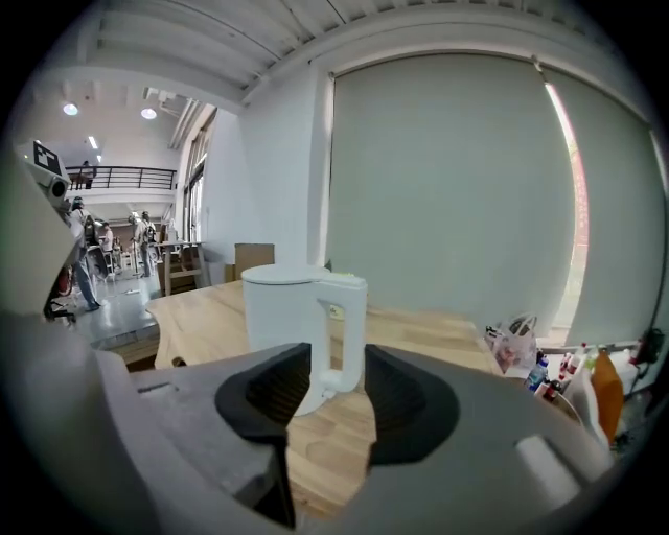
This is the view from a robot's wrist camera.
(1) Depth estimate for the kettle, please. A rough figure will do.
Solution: 19 cm
